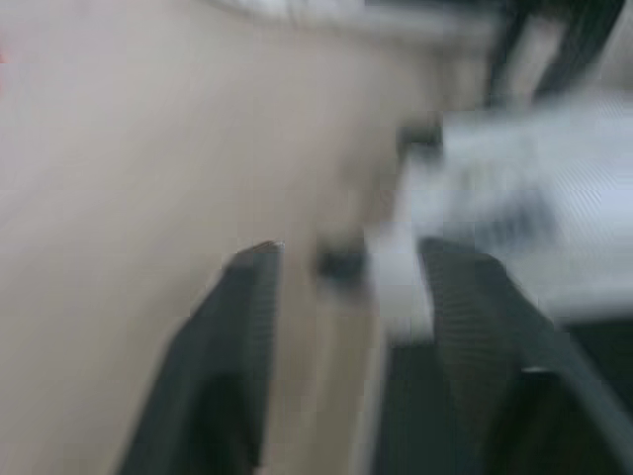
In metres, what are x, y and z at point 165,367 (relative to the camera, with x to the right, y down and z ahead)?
(-0.024, 0.021, 0.061)

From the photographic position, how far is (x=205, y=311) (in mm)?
67

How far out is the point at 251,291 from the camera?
7.0 cm

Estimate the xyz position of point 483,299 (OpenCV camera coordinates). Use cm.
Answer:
(2.8, 1.1, 6.7)

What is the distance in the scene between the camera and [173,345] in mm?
63

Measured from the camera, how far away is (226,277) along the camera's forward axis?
74mm

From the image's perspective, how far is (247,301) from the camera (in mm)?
68

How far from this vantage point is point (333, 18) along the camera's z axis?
0.291 metres

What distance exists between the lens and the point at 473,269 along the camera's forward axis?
74 millimetres

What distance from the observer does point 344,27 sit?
0.294 meters

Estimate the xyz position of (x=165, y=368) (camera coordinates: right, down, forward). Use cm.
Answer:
(-2.4, 2.1, 6.1)

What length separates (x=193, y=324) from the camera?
0.213 ft
